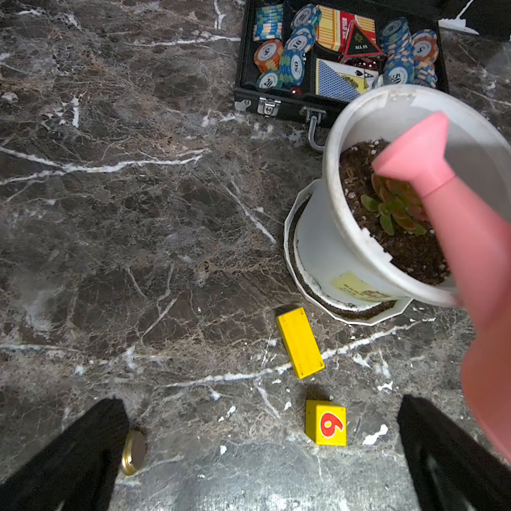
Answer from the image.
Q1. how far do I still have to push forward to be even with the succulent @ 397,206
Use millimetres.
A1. 163 millimetres

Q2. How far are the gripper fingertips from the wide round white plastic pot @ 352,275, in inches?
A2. 6.3 inches

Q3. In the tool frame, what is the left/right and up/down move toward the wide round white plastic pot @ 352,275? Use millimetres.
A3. right 74 millimetres and down 36 millimetres

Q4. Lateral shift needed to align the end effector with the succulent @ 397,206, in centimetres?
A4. right 11.3 centimetres

